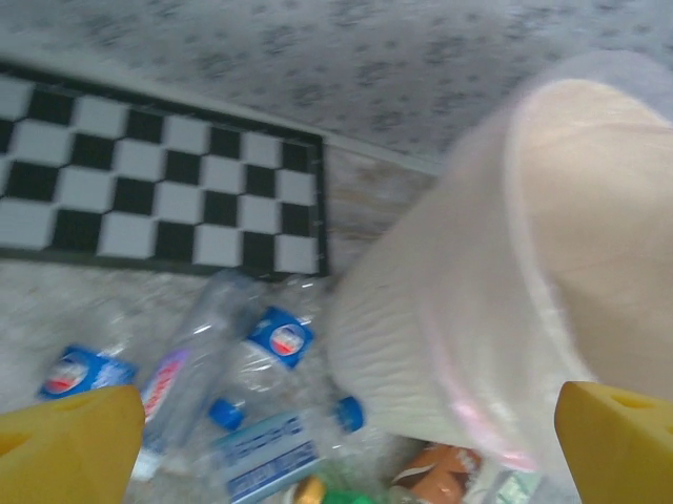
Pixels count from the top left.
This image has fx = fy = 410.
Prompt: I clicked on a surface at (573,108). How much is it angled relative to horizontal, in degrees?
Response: 89

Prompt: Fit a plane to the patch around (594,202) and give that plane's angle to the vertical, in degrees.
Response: 5

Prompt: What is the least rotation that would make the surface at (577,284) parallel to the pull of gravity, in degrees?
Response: 3

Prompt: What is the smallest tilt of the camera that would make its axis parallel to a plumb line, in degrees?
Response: 33

